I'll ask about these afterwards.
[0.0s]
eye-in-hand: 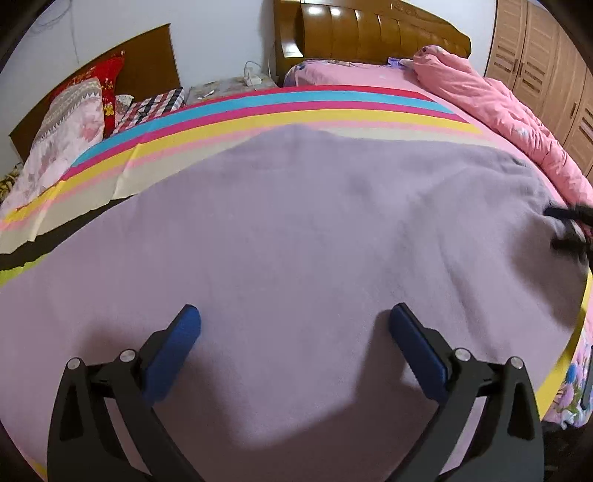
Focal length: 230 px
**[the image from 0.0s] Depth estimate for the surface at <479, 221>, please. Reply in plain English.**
Around 15 centimetres.

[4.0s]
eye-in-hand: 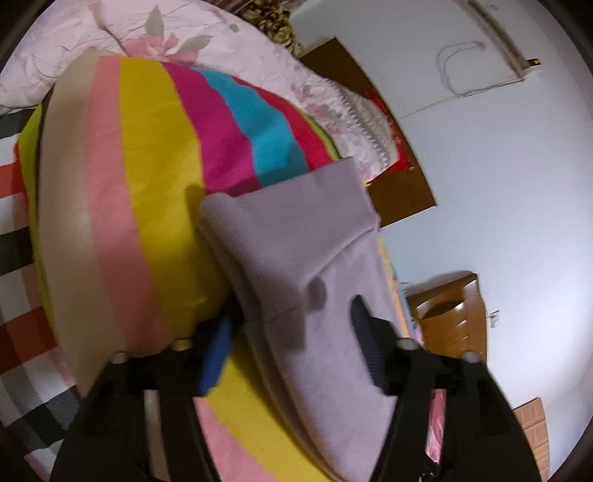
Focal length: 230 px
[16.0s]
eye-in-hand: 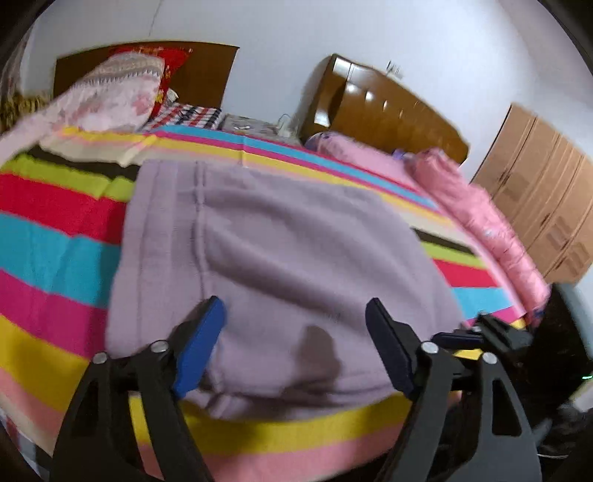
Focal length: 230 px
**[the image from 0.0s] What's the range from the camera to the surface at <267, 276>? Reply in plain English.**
About 13 centimetres from the camera.

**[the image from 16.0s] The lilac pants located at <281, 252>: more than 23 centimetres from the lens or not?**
no

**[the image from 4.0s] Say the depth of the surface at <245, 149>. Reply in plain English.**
Maybe 15 centimetres.

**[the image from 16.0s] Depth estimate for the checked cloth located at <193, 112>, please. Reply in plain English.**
108 centimetres, roughly.

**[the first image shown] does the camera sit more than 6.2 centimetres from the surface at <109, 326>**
yes

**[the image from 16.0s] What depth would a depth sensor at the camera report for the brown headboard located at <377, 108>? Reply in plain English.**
It's 135 centimetres away.

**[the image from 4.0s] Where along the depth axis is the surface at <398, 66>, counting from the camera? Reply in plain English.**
I'd say 117 centimetres.

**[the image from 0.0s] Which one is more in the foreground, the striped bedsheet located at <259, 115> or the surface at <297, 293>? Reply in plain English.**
The surface at <297, 293>, it seems.

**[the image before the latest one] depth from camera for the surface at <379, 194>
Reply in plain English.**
Approximately 151 centimetres.

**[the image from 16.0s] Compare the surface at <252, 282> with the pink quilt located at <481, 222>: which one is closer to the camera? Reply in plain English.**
Should be the surface at <252, 282>.

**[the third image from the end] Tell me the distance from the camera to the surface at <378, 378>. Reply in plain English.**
The camera is 9 centimetres from the surface at <378, 378>.

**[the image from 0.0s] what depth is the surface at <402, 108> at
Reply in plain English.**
32 centimetres, roughly.

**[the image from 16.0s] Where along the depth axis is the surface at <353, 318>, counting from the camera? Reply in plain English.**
I'd estimate 14 centimetres.

